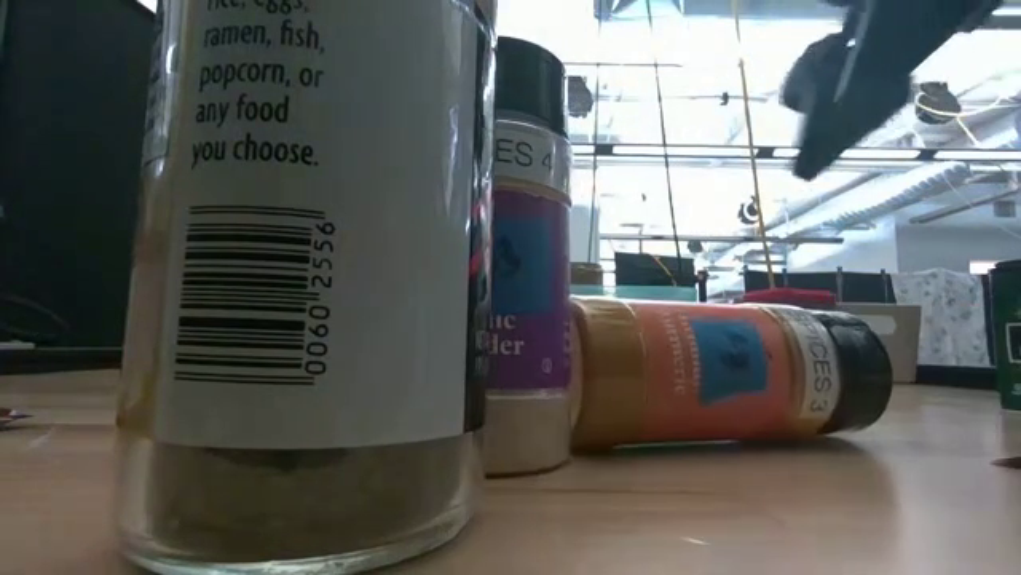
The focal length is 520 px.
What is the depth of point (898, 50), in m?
0.194
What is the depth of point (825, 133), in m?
0.261
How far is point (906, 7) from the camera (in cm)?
19.4
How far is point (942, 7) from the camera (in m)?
0.189
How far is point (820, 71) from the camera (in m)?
0.275
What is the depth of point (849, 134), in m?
0.259
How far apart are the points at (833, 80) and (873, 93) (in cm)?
8.7
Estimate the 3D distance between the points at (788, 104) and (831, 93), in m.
0.062
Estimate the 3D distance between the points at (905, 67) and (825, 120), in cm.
7.1
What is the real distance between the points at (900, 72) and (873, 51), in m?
0.012
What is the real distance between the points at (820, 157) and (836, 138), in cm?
1.4
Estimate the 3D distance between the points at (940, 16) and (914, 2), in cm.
1.1
